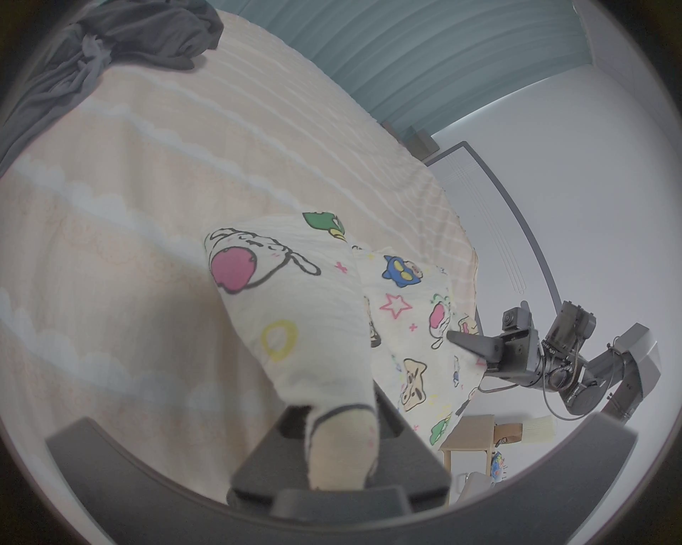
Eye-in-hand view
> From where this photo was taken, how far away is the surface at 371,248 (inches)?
roughly 9.5 inches
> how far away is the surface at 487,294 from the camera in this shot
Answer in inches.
roughly 31.3 inches
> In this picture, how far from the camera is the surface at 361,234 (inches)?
roughly 9.1 inches
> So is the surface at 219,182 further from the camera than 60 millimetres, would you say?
yes
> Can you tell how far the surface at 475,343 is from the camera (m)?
roughly 0.177 metres
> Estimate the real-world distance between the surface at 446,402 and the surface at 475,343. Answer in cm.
roughly 9.2 centimetres
